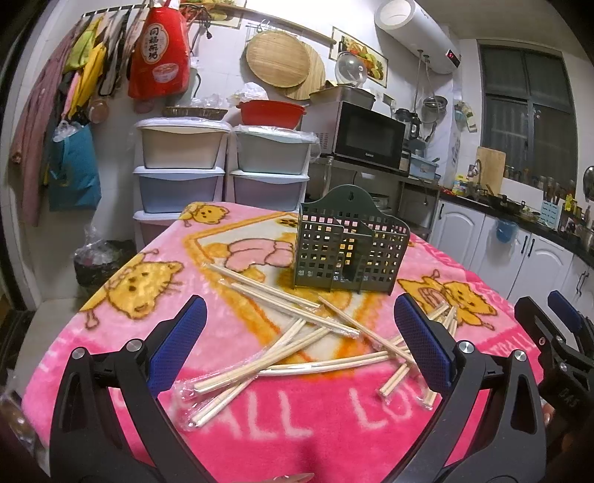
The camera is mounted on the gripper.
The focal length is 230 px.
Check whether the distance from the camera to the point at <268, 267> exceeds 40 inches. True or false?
False.
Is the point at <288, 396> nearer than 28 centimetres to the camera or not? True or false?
True.
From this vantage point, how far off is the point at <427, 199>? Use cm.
Roughly 164.8 centimetres.
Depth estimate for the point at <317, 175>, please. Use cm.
Roughly 139.1 centimetres.
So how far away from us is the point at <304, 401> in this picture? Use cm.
Roughly 16.6 centimetres.
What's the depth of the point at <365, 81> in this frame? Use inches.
Roughly 47.5 inches.
